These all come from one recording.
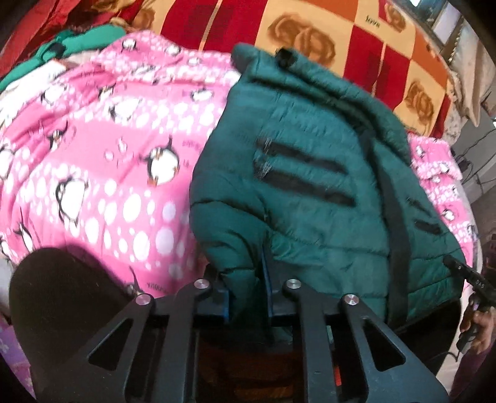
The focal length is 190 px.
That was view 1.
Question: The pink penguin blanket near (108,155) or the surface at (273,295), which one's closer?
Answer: The surface at (273,295) is closer.

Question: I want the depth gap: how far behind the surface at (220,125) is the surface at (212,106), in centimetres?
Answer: The surface at (212,106) is 4.1 cm farther back.

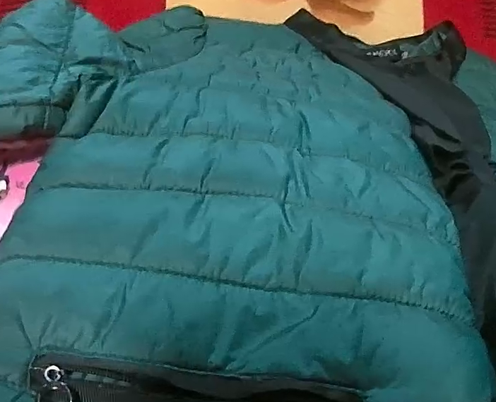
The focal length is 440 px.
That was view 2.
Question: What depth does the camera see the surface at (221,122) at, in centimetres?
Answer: The camera is 23.6 cm from the surface at (221,122).

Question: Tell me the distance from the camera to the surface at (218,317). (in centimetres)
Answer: About 14.7 cm from the camera.

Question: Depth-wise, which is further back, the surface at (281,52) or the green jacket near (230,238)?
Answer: The more distant is the surface at (281,52).

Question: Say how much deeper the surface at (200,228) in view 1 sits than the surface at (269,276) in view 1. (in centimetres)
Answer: 2.5 cm, approximately.

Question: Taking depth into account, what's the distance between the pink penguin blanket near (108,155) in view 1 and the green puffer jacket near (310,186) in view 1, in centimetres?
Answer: Around 21.4 cm.

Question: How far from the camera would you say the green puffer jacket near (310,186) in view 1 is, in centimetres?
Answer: Roughly 17.3 cm from the viewpoint.

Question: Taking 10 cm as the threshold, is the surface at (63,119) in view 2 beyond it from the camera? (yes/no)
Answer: yes

